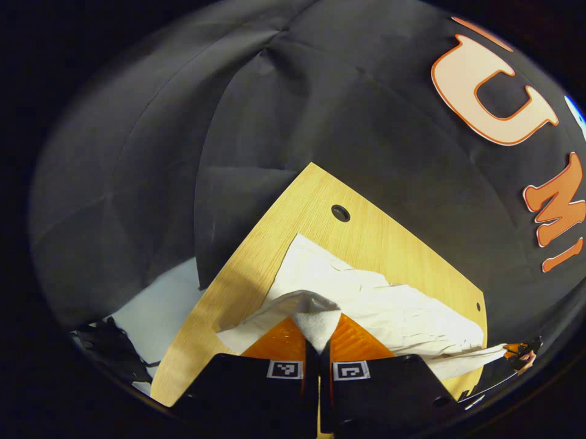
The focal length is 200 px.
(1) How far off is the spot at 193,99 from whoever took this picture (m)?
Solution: 0.28 m.
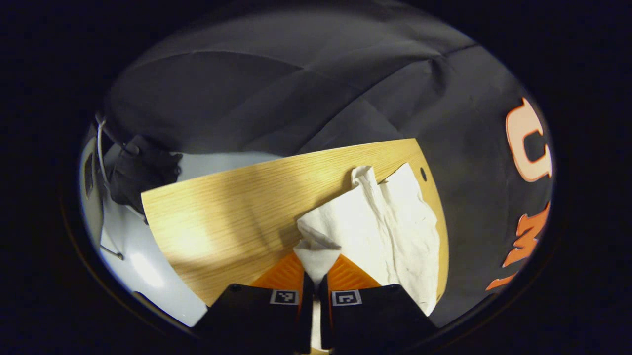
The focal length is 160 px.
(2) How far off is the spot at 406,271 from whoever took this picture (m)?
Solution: 0.22 m.
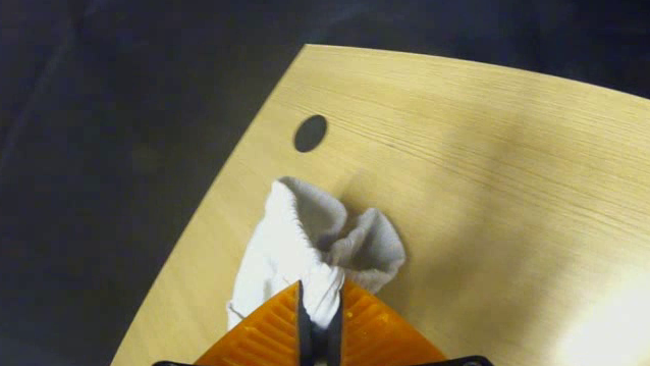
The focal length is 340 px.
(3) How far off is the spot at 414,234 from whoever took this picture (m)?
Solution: 0.21 m.
